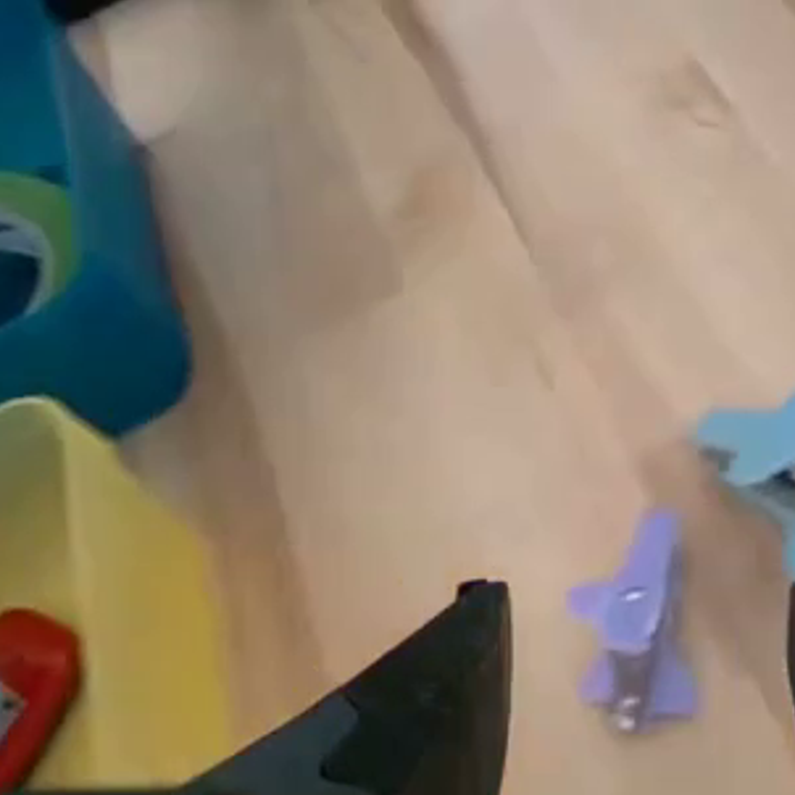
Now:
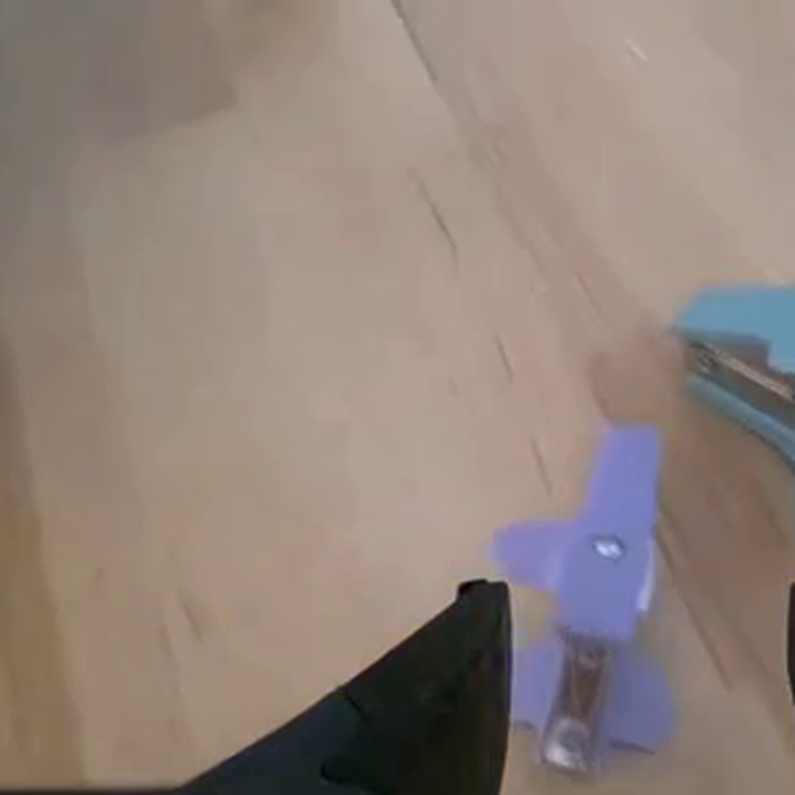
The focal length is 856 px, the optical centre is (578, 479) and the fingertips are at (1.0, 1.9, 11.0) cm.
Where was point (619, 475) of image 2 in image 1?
[646, 545]
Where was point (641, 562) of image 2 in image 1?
[654, 602]
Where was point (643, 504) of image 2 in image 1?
[661, 563]
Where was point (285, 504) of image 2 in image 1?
[446, 571]
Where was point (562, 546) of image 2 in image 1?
[607, 596]
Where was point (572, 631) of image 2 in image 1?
[614, 650]
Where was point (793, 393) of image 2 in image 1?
[773, 479]
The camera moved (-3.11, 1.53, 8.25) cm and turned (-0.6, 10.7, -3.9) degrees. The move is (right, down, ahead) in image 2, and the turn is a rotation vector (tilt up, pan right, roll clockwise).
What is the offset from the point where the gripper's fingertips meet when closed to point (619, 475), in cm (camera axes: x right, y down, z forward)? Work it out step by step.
Same point in image 1: (646, 545)
Lens distortion: small
Without the rotation = (646, 545) rotated by (0.6, -10.7, 3.9) degrees = (481, 535)
Shift in x = 481 - 619 = -138 px
Pixels from centre = 481 - 578 = -97 px
Depth = (focal length × move right - pixels from centre × move ahead) / shift = (856 × (-3.11) - (-97) × 8.25) / (-138) = (-2662.16 - (-800.25)) / (-138) = -1861.91 / (-138) = 13.5 cm
Right of the camera = (x - centre x) × depth / focal length = (619 - 578) × 13.5 / 856 = 0.6 cm
Down from the camera = (y - centre y) × depth / focal length = (475 - 479) × 13.5 / 856 = -0.1 cm
From the fingertips = (right, down, depth) - fingertips = (0.6, -0.1, 13.5) - (1.0, 1.9, 11.0) = (-0.4, -2.0, 2.5) cm
Between the fingers? no
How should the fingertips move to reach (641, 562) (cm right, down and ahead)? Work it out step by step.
Same point in image 1: (654, 602)
Lens distortion: small
Without the rotation = (654, 602) rotated by (0.6, -10.7, 3.9) degrees = (486, 592)
Shift in x = 486 - 641 = -155 px
Pixels from centre = 486 - 578 = -92 px
Depth = (focal length × move right - pixels from centre × move ahead) / shift = (856 × (-3.11) - (-92) × 8.25) / (-155) = (-2662.16 - (-759)) / (-155) = -1903.16 / (-155) = 12.3 cm
Right of the camera = (x - centre x) × depth / focal length = (641 - 578) × 12.3 / 856 = 0.9 cm
Down from the camera = (y - centre y) × depth / focal length = (562 - 479) × 12.3 / 856 = 1.2 cm
From the fingertips = (right, down, depth) - fingertips = (0.9, 1.2, 12.3) - (1.0, 1.9, 11.0) = (-0.1, -0.7, 1.3) cm
Between the fingers? no
